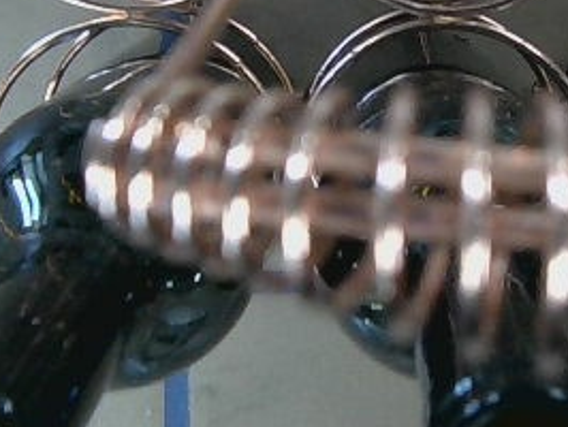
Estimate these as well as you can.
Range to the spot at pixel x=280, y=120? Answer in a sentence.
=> I'd estimate 7.1 centimetres.
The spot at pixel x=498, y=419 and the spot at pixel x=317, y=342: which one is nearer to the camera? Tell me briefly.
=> Looks like the spot at pixel x=498, y=419.
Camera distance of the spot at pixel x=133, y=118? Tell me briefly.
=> About 7.3 centimetres from the camera.
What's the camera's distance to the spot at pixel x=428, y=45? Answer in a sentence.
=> It's 37.5 centimetres away.
